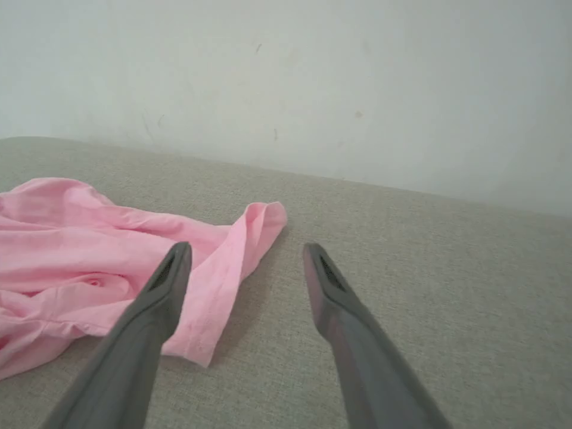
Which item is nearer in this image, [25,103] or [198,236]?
[198,236]

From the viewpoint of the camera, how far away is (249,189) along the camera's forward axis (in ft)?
1.14

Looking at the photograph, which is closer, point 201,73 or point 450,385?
point 450,385

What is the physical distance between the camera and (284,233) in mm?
284

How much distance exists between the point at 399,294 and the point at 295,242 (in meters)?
0.09

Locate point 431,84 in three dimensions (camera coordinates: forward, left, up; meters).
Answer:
(0.399, -0.185, 0.168)

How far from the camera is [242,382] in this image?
177 millimetres

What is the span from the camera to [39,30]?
18.88 inches

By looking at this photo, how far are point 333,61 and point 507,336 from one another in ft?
1.18

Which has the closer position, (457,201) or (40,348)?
(40,348)

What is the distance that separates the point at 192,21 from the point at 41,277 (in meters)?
0.40

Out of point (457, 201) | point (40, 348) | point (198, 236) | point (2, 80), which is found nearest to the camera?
point (40, 348)

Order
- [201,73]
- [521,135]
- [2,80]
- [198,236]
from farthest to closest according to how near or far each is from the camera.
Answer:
1. [2,80]
2. [201,73]
3. [521,135]
4. [198,236]

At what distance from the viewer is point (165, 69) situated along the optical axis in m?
0.47

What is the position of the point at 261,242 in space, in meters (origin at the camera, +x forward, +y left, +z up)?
(0.255, 0.022, -0.025)

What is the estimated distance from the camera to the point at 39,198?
0.776 feet

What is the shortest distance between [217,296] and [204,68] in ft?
1.32

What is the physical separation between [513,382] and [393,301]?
0.08m

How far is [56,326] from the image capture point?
0.16 meters

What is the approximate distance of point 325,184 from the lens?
1.236 ft

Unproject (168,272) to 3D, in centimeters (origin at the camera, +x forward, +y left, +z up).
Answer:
(8.9, 3.7, -1.8)

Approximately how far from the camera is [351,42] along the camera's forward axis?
389 mm

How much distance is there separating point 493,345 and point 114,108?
2.177 feet
